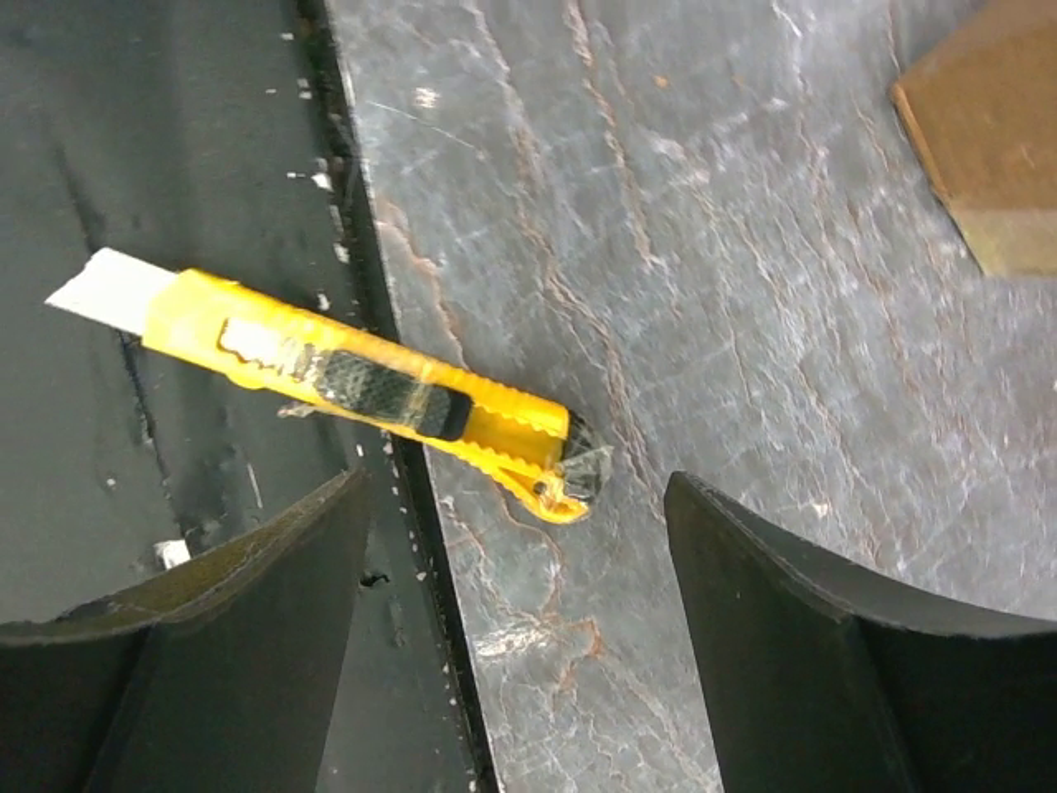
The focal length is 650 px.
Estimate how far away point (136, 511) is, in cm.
17.1
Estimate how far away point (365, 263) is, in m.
0.175
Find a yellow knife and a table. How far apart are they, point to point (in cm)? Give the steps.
Yellow knife: at (355, 389), depth ~ 16.6 cm
Table: at (744, 298), depth ~ 19.7 cm
Offset across the image ~ 11.4 cm
Depth offset = 19.7 - 16.6 = 3.1 cm
Total distance = sqrt(offset across the image**2 + depth offset**2) = sqrt(11.4**2 + 3.1**2) = 11.8 cm
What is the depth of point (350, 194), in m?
0.171
